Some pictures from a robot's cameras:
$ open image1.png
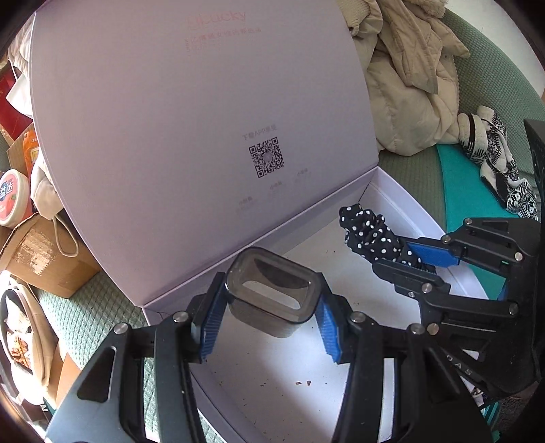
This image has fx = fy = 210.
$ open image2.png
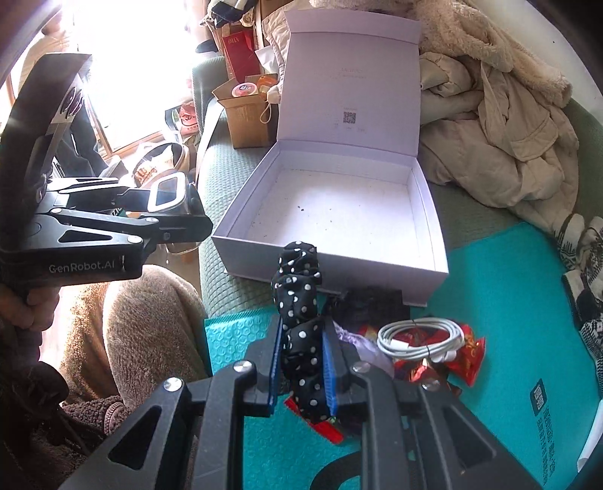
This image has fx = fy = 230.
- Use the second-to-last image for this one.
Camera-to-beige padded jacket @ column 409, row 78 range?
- It's about 22.3 centimetres away.
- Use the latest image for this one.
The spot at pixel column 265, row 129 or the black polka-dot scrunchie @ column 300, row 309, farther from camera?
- Farther: the spot at pixel column 265, row 129
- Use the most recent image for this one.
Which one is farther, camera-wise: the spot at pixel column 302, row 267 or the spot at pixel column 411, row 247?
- Probably the spot at pixel column 411, row 247.
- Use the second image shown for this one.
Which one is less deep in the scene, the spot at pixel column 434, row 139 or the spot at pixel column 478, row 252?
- The spot at pixel column 478, row 252 is closest.
